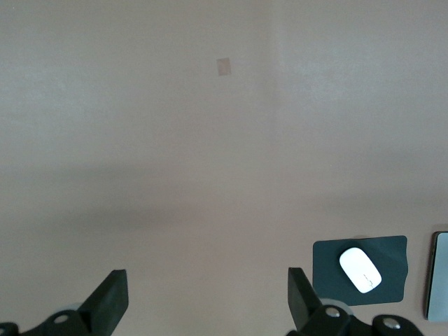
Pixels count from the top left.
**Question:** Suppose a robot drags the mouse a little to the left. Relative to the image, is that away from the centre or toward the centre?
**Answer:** toward the centre

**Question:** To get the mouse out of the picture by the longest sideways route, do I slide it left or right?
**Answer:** left

